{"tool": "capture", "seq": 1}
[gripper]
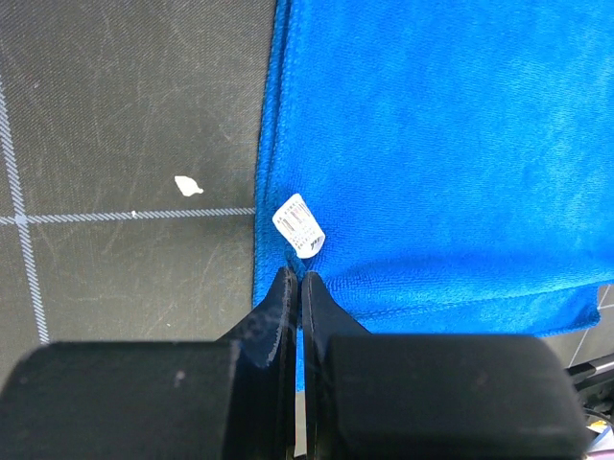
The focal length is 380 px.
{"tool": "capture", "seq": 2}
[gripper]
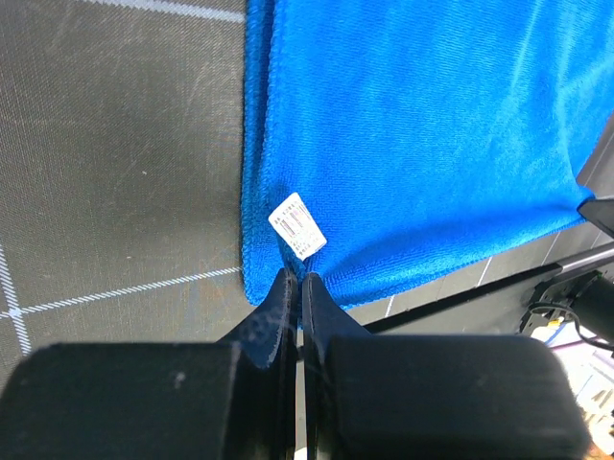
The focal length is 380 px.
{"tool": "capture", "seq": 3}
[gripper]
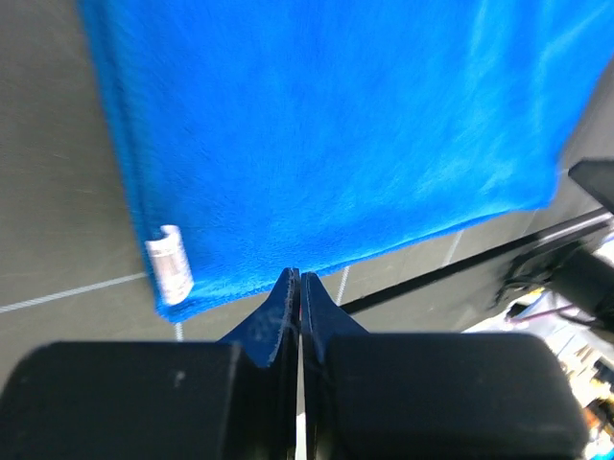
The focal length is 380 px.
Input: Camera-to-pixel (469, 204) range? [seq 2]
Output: 247 millimeters
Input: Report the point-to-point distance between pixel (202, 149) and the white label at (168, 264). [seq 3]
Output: 48 millimeters
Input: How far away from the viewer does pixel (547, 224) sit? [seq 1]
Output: 246 millimeters
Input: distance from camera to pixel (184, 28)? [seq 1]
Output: 132 millimeters
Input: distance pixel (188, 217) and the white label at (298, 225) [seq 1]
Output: 47 millimeters
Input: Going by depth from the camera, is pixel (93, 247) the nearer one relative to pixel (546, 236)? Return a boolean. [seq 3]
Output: true
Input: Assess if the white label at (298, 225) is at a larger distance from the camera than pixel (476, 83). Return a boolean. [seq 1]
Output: false
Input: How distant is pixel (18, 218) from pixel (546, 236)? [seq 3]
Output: 429 millimeters
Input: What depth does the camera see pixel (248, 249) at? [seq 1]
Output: 178 millimeters
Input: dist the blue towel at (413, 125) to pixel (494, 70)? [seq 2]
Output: 58 millimeters
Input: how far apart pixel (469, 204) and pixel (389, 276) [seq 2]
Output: 77 millimeters
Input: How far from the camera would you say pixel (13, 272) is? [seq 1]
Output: 141 millimeters
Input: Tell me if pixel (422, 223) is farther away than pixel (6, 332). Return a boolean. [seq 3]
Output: true
